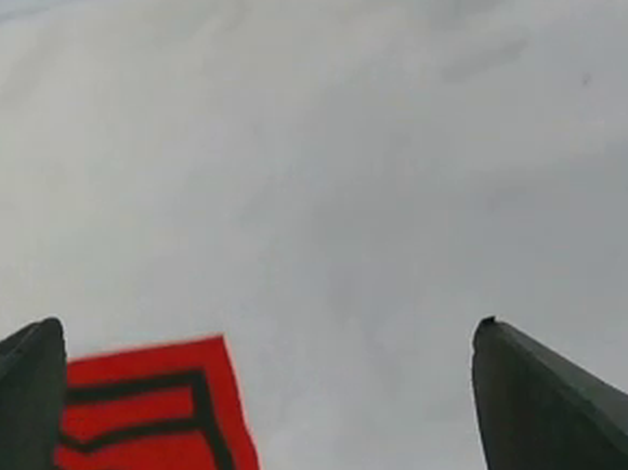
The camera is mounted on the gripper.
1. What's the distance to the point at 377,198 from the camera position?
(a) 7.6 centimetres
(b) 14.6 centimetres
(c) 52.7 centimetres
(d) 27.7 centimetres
(d)
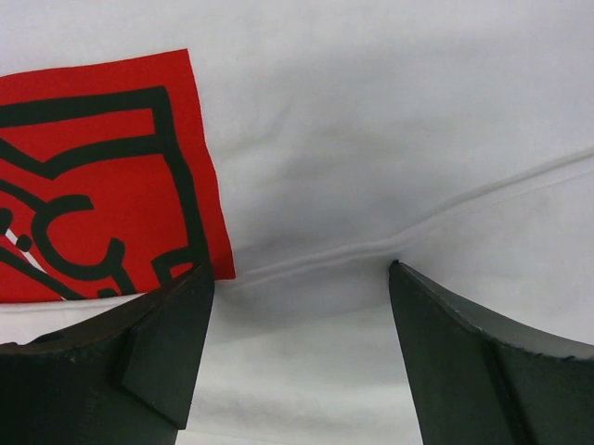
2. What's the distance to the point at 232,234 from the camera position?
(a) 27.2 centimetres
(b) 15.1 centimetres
(b)
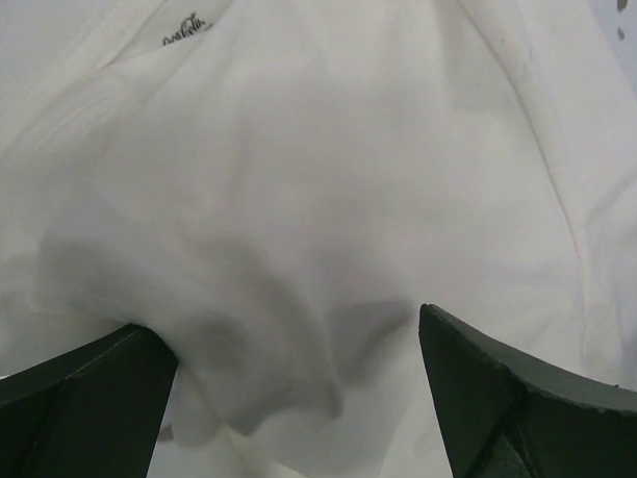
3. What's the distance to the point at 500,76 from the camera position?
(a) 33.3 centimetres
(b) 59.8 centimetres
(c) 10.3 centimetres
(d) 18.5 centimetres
(d)
